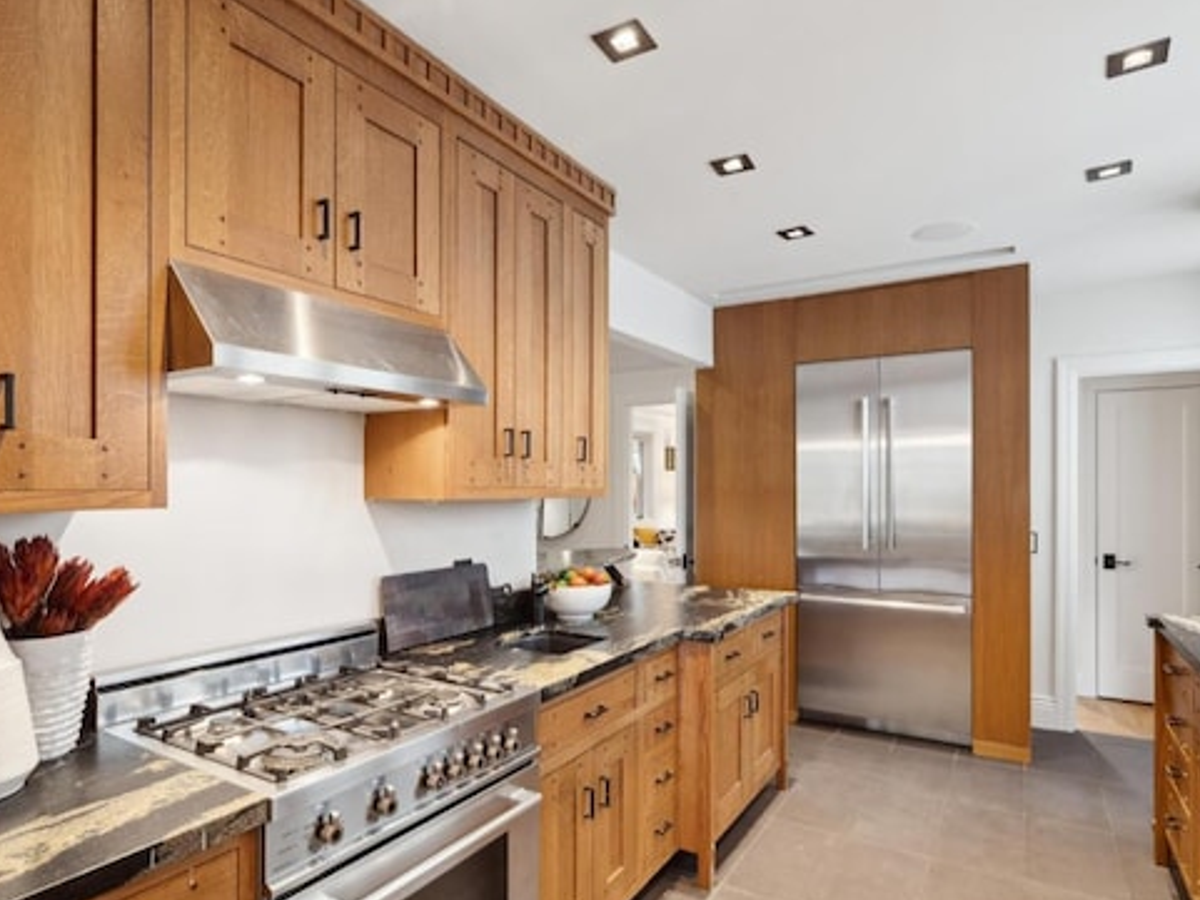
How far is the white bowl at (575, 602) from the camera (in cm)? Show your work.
Edge pixels: (545, 602), (611, 598)
True span ≈ 25.4 cm
Span in the image = √((611 − 545)² + (602 − 598)²) = 66 px
Focal length ≈ 740 px
Depth = focal length × true span ÷ span in the image = 740 × 25.4 ÷ 66 = 284.8 cm
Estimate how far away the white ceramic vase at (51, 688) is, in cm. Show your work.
Edge pixels: (52, 636), (52, 760)
True span ≈ 23.4 cm
Span in the image = 760 − 636 = 124 px
Depth = focal length × true span ÷ span in the image = 740 × 23.4 ÷ 124 = 139.6 cm
